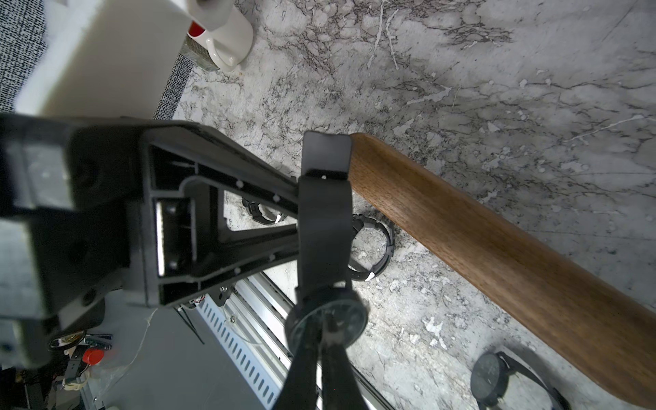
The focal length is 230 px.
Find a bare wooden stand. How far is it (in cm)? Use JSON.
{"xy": [588, 305], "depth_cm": 14.0}
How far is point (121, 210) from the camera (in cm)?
7.8
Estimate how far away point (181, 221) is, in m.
0.088
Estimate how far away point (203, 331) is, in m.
0.415
